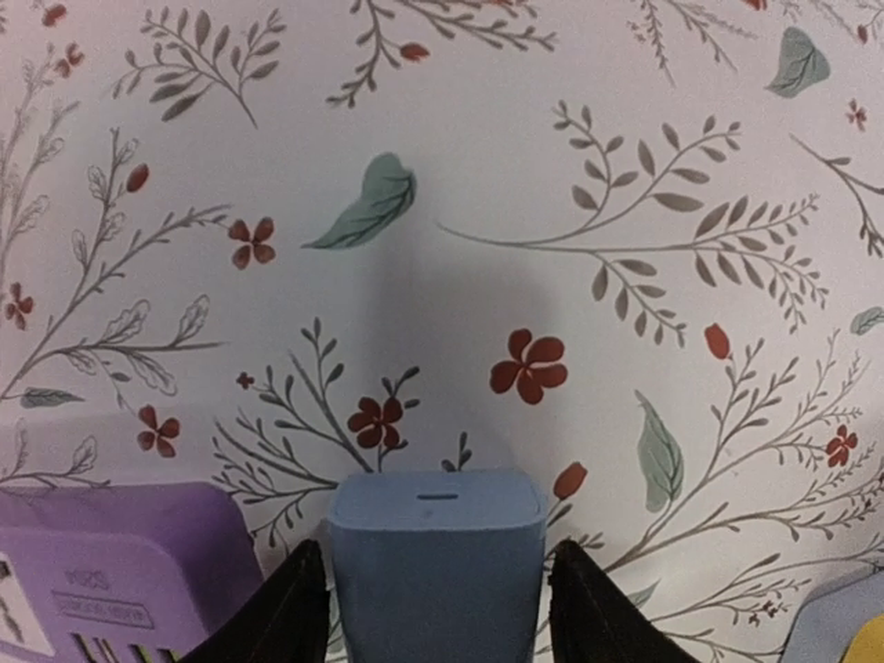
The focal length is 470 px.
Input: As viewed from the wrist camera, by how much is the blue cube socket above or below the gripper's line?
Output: up 1.7 centimeters
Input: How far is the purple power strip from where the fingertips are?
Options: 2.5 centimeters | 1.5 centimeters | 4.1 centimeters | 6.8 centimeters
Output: 6.8 centimeters
